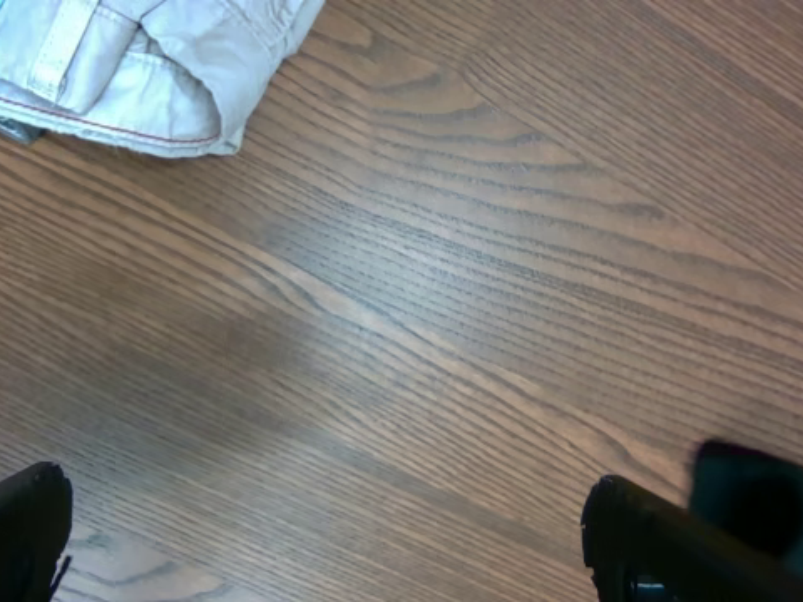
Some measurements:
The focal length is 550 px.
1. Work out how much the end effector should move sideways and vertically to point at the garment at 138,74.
left: 76 millimeters, up: 59 millimeters
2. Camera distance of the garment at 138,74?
approx. 212 millimeters
